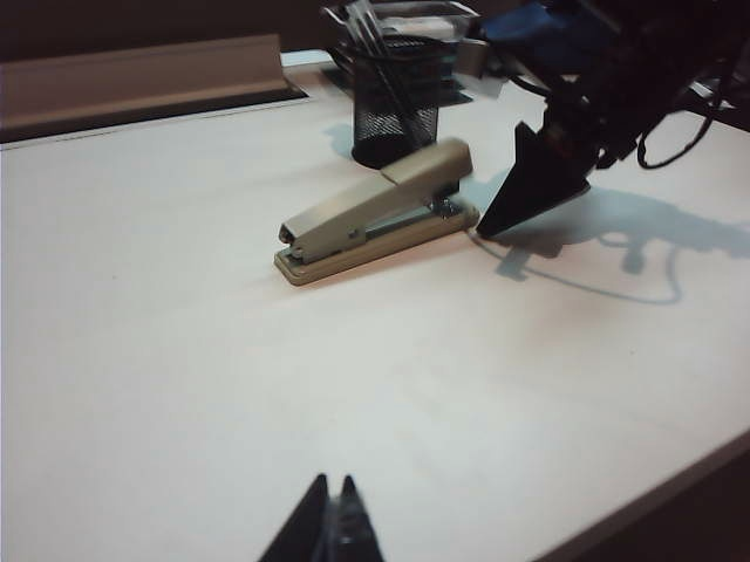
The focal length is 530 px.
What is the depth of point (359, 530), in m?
0.08
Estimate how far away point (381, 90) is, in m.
0.46
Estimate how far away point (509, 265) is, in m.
0.37
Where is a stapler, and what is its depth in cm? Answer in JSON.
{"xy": [404, 207], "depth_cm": 36.4}
